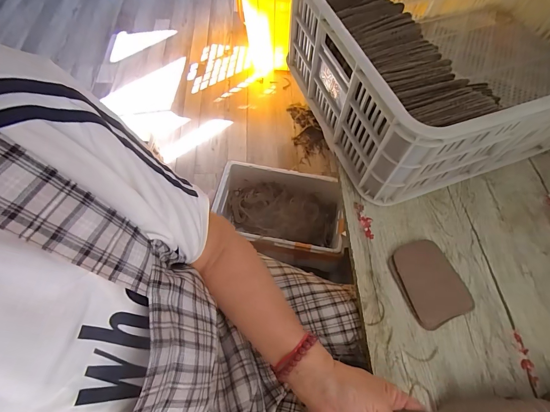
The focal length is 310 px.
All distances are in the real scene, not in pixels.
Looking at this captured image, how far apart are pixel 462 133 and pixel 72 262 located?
409mm

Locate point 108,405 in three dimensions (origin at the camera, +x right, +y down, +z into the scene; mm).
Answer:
(-105, 126, 197)

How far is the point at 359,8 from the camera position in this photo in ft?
1.68

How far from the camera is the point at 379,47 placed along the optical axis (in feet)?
1.55

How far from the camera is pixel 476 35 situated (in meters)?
0.78

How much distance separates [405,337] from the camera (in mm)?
445

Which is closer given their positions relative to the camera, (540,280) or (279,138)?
(540,280)

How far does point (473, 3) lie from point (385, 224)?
70.0 centimetres

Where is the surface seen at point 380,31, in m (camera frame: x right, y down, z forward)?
(0.162, -0.267, 0.480)

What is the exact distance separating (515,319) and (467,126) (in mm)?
307

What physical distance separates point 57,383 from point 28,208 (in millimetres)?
104

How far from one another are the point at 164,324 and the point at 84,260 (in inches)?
2.78

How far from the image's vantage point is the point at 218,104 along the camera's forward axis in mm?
1497

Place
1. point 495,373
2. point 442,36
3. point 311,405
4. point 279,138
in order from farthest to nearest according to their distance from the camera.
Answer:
point 279,138 → point 442,36 → point 495,373 → point 311,405

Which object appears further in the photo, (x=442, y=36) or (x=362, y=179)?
(x=442, y=36)

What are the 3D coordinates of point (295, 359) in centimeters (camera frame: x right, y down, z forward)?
(2.2, 16.5, 33.5)

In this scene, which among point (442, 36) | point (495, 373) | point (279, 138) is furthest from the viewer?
point (279, 138)

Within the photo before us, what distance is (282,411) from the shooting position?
43.3 centimetres

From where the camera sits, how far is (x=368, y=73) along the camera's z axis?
0.41 metres

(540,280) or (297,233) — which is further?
(297,233)

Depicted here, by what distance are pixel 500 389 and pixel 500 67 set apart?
665 mm

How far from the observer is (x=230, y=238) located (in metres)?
0.38

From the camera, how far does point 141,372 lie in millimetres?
221
